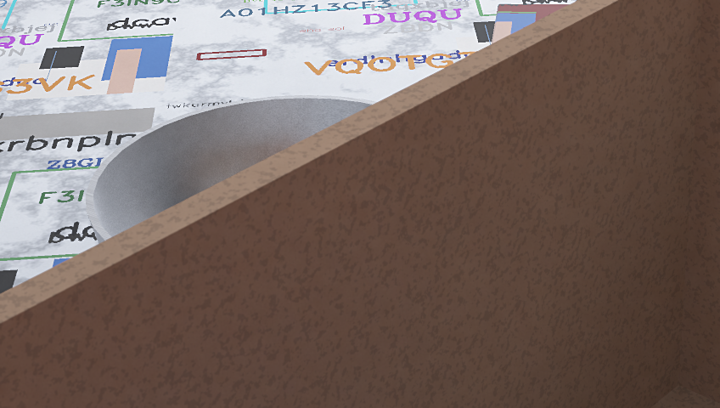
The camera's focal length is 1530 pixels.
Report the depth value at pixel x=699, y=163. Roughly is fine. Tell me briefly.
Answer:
Around 52 cm.
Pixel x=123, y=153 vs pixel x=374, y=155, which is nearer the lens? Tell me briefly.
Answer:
Pixel x=374, y=155 is nearer.
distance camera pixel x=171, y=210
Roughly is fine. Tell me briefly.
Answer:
36 cm or so.
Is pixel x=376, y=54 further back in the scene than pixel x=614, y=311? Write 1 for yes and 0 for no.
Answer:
1
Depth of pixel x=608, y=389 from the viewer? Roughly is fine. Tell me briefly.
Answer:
Around 53 cm.
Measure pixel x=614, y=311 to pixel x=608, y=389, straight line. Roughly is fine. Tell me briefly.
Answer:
roughly 3 cm
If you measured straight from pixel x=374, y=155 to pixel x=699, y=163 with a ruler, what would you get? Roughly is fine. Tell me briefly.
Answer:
About 17 cm, straight-line.
